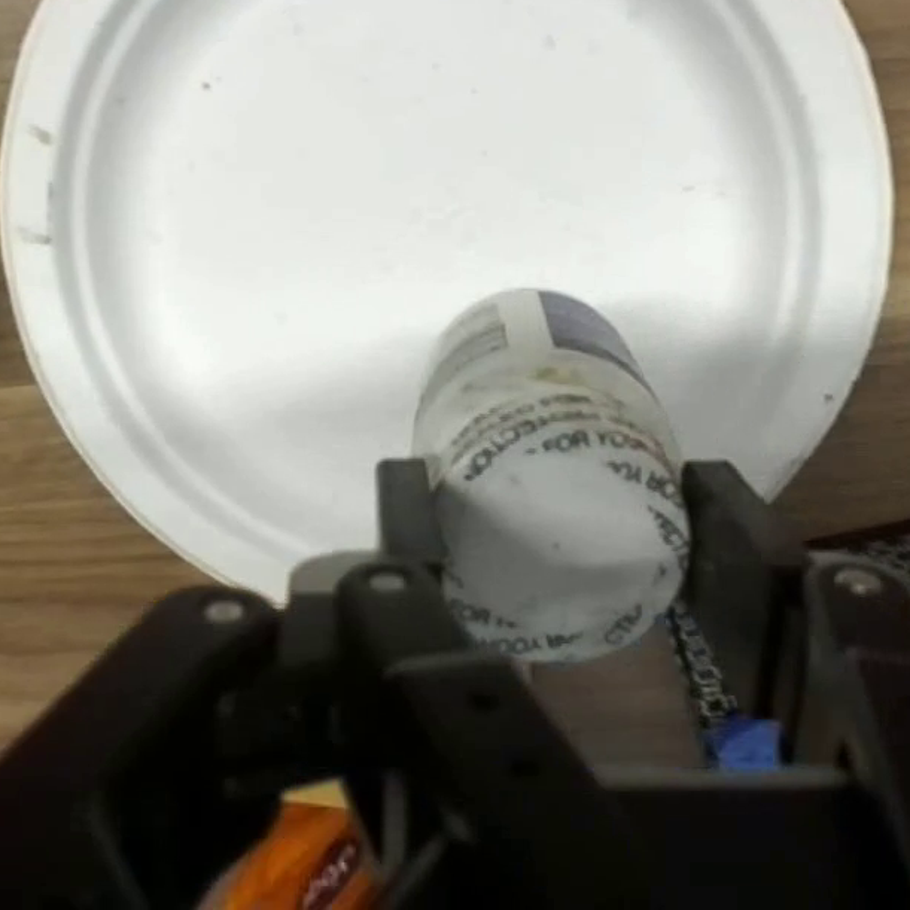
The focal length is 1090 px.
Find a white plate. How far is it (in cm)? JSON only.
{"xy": [438, 70], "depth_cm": 27.3}
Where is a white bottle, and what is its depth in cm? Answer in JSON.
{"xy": [544, 435], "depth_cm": 16.1}
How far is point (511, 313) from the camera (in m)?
0.209
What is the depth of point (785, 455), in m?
0.273
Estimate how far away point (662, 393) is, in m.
0.289
